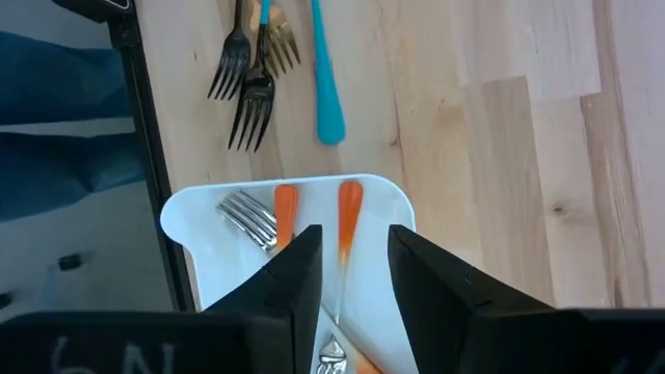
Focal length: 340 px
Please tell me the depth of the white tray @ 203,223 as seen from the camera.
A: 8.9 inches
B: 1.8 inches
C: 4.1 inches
A
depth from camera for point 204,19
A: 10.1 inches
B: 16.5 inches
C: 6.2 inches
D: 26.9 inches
A
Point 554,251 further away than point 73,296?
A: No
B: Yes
A
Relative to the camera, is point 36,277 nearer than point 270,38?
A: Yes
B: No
B
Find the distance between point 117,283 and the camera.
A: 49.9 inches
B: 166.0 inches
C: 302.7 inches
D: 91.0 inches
A
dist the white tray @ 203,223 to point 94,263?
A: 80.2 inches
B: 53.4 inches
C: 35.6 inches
B
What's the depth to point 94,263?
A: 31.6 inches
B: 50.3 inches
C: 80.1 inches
B
